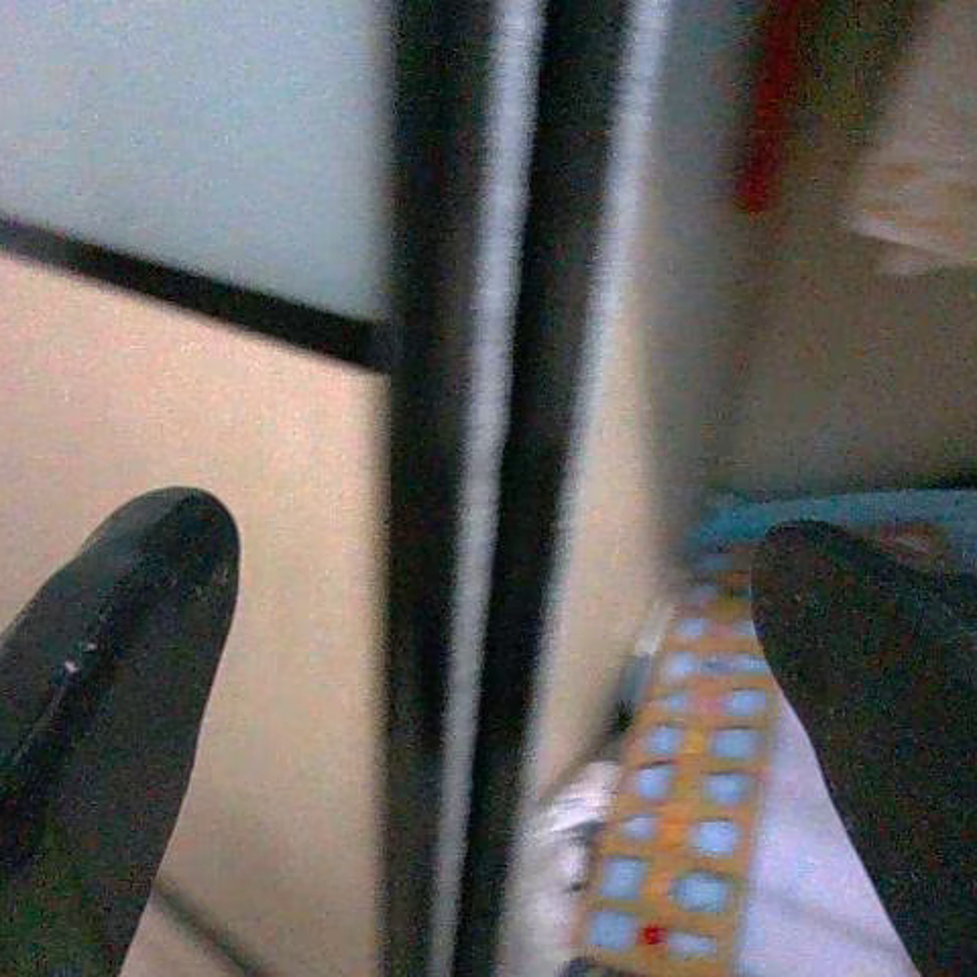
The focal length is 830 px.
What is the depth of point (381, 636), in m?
0.357
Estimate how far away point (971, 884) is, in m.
0.065
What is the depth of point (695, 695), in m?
0.646
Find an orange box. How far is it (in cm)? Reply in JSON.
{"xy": [684, 815], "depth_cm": 57.5}
